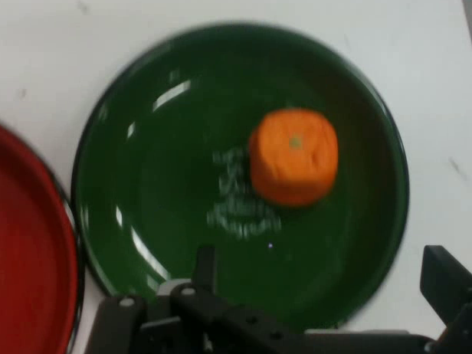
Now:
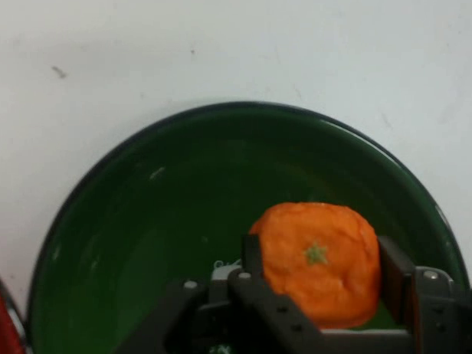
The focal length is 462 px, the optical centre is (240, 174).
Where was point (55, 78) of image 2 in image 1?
[78, 10]
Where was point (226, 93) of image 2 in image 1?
[218, 20]
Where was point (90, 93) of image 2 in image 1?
[107, 22]
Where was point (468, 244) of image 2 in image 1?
[411, 137]
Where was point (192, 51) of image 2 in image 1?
out of view
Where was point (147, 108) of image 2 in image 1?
[153, 33]
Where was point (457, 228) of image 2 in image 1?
[402, 125]
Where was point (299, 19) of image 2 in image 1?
out of view
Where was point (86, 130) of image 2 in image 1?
[105, 52]
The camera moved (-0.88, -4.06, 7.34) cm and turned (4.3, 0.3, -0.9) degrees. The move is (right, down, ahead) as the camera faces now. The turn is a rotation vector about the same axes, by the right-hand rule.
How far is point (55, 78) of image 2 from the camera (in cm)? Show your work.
Match in image 1: (78, 10)
Lens distortion: small
Without the rotation = (78, 10) rotated by (-4.3, -0.3, 0.9) degrees = (81, 45)
Parallax in y = 45 - 78 = -33 px
Pixels from centre = 45 - 174 = -129 px
Depth = (focal length · move down - pixels from centre · move ahead) / parallax = (462 · (-4.06) - (-129) · 7.34) / (-33) = (-1875.72 - (-946.86)) / (-33) = -928.86 / (-33) = 28.1 cm
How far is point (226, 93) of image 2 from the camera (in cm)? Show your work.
Match in image 1: (218, 20)
Lens distortion: small
Without the rotation = (218, 20) rotated by (-4.3, -0.3, 0.9) degrees = (218, 57)
Parallax in y = 57 - 93 = -36 px
Pixels from centre = 57 - 174 = -117 px
Depth = (focal length · move down - pixels from centre · move ahead) / parallax = (462 · (-4.06) - (-117) · 7.34) / (-36) = (-1875.72 - (-858.78)) / (-36) = -1016.94 / (-36) = 28.2 cm
